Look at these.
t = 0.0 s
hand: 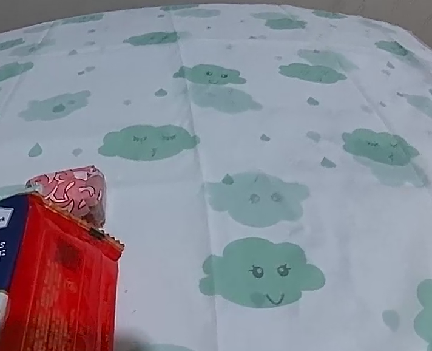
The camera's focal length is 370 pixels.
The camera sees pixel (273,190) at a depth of 23.9 cm.
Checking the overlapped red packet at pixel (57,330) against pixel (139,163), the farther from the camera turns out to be pixel (139,163).
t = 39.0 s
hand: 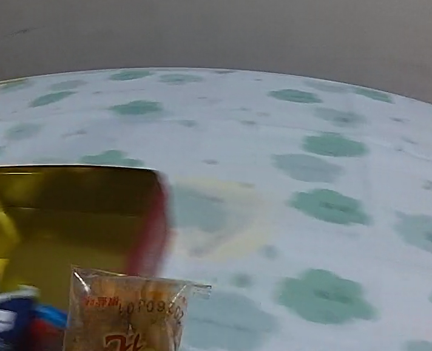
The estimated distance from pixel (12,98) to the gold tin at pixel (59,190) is 35.5 cm.
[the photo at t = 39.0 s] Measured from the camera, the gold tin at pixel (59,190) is 27.9 cm away.
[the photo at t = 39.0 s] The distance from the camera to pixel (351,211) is 29.6 cm.
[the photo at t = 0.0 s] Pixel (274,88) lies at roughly 33.9 cm from the camera.
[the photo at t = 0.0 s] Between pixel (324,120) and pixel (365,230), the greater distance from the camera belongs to pixel (324,120).
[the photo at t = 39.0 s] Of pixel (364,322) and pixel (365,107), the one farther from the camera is pixel (365,107).
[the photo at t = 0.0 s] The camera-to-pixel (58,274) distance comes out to 14.3 cm.
